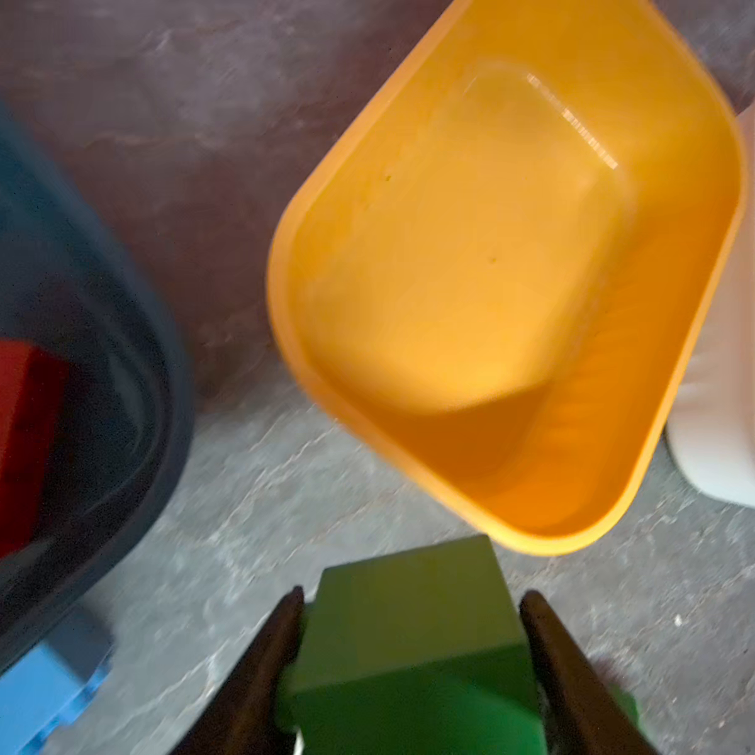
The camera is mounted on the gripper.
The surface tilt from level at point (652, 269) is 85°.
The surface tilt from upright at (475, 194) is 89°.
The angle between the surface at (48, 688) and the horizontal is 2°.
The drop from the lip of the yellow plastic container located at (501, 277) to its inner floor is 6.2 centimeters.
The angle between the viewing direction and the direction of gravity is 17°.
